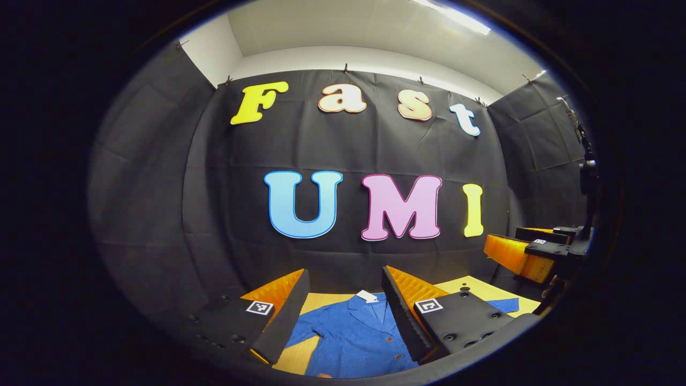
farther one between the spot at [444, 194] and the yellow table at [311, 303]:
spot at [444, 194]
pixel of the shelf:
No shelf in view
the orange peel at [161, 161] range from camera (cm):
No orange peel in view
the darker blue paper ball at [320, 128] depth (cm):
Not in frame
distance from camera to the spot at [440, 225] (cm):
75.7
